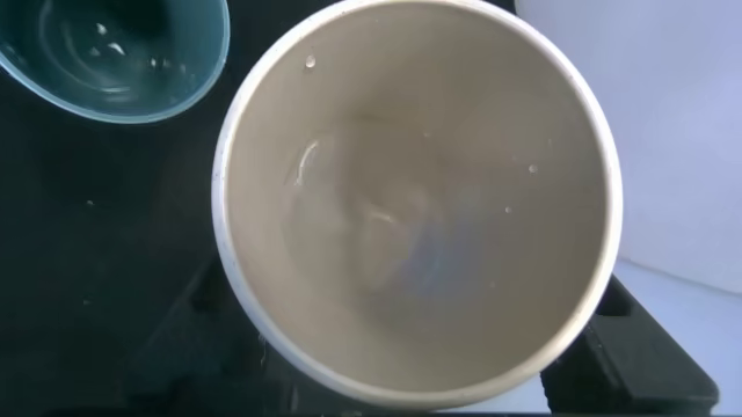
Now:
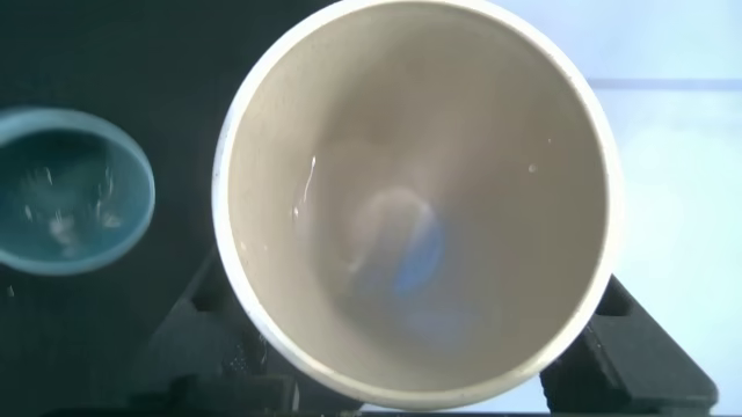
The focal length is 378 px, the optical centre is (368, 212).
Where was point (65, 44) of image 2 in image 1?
out of view
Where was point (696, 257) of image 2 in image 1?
out of view
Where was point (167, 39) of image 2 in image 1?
out of view
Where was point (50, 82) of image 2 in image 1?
out of view
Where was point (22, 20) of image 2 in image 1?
out of view
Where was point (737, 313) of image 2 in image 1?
out of view
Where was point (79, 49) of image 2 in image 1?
out of view
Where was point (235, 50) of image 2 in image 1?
out of view
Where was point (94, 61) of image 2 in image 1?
out of view
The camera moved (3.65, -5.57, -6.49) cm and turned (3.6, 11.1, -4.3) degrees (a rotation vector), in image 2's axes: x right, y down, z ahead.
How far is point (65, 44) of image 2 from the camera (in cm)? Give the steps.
Match in image 1: out of view, so can't triangulate
Estimated depth ≈ 23.1 cm
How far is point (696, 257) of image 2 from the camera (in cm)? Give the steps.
Match in image 1: out of view, so can't triangulate
Estimated depth ≈ 36.0 cm
